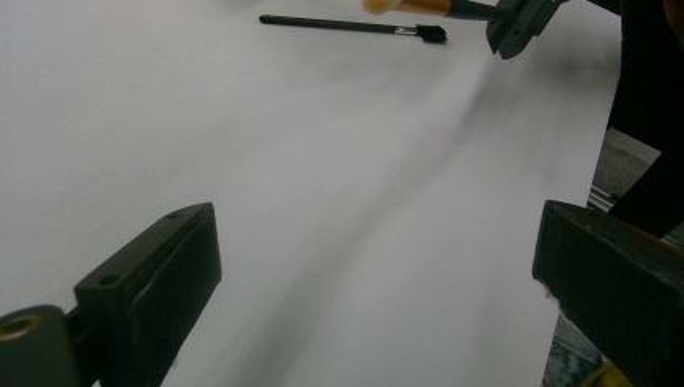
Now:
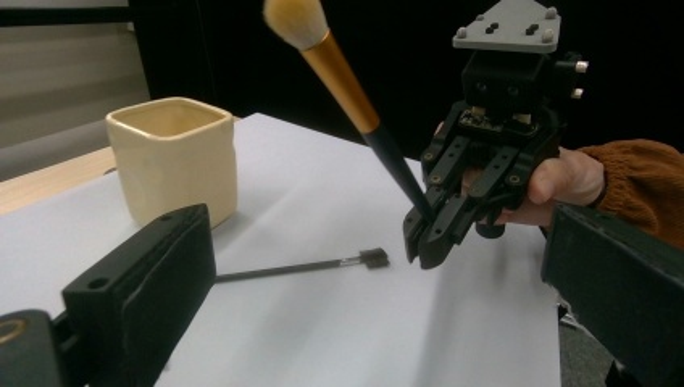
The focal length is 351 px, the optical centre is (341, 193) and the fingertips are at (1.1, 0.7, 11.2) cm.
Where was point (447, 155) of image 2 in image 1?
out of view
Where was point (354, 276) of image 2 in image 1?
[408, 47]
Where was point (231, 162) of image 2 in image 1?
out of view
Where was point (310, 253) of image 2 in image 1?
[365, 13]
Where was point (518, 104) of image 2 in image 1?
out of view
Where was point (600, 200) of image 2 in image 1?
out of view
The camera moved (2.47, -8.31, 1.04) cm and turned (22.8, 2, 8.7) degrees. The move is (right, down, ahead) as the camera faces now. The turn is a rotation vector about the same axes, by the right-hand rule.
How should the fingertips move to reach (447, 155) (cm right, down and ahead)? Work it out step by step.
Same point in image 1: out of view, so can't triangulate
Estimated depth ≈ 22.0 cm
Right of the camera = (x − centre x) × depth ÷ focal length = (447 − 341) × 22.0 ÷ 351 = 6.6 cm
Down from the camera = (y − centre y) × depth ÷ focal length = (155 − 193) × 22.0 ÷ 351 = -2.4 cm
From the fingertips = (right, down, depth) − fingertips = (6.6, -2.4, 22.0) − (1.1, 0.7, 11.2) = (5.5, -3.1, 10.8) cm
Between the fingers? no
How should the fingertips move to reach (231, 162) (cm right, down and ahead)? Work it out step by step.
Same point in image 1: out of view, so can't triangulate
Estimated depth ≈ 33.0 cm
Right of the camera = (x − centre x) × depth ÷ focal length = (231 − 341) × 33.0 ÷ 351 = -10.3 cm
Down from the camera = (y − centre y) × depth ÷ focal length = (162 − 193) × 33.0 ÷ 351 = -2.9 cm
From the fingertips = (right, down, depth) − fingertips = (-10.3, -2.9, 33.0) − (1.1, 0.7, 11.2) = (-11.4, -3.6, 21.8) cm
Between the fingers? no
